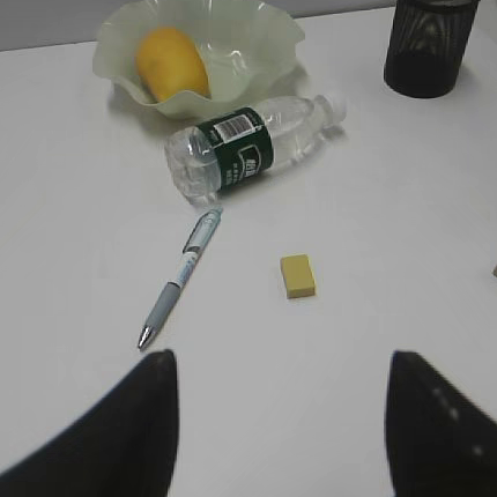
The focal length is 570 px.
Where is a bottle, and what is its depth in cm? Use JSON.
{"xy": [213, 155], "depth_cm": 46.5}
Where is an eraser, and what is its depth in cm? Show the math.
Pixel: (295, 266)
Edges: (284, 279), (311, 273)
Apparent span = √((311 - 284)² + (279 - 273)²) = 28 px
Physical span ≈ 2.1 cm
Depth = focal length · physical span / apparent span = 570 · 2.1 / 28 = 42.8 cm
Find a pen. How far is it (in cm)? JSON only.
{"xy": [205, 228], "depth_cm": 47.2}
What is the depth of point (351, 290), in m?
0.433
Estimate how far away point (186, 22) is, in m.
0.636
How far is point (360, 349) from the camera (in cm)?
39.9
